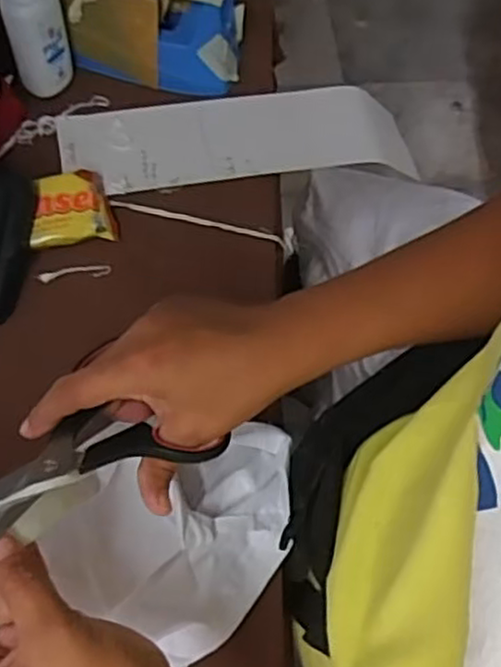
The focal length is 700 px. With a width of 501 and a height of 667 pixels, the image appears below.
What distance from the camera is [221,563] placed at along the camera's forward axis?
431 mm

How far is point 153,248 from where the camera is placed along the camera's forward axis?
0.563m

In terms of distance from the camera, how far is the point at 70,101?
61.0 centimetres

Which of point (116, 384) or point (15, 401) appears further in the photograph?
point (15, 401)

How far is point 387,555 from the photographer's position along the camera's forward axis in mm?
327

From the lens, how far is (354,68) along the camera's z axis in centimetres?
181.0

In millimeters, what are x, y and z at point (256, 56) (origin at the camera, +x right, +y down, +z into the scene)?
(3, -240, 660)

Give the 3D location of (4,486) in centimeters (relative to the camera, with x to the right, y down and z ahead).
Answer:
(-11.8, 7.4, 32.1)

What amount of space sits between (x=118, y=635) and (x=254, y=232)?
1.166 feet

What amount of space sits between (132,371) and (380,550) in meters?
0.150

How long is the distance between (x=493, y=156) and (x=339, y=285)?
4.818 feet

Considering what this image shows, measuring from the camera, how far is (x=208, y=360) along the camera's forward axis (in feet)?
1.152

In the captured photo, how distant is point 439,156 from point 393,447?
4.806ft

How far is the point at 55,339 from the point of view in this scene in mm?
528

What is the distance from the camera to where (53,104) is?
60.6 centimetres

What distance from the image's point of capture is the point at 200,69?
24.09 inches

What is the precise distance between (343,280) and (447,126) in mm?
1484

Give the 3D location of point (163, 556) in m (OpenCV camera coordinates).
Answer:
(-0.052, 0.135, 0.402)

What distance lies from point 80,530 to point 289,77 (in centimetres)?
154.3
